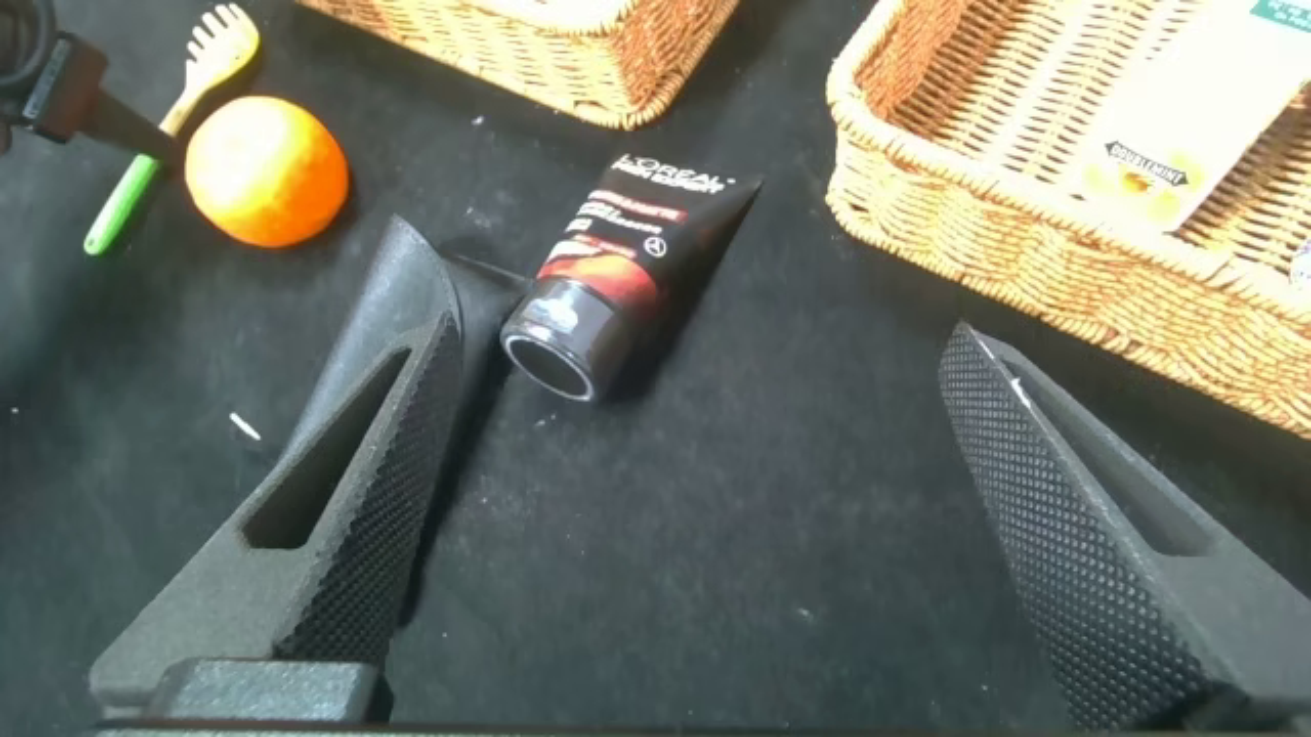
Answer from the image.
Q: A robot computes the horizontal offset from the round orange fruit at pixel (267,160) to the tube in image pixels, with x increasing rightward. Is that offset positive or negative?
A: positive
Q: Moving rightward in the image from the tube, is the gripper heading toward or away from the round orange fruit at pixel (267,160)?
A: away from
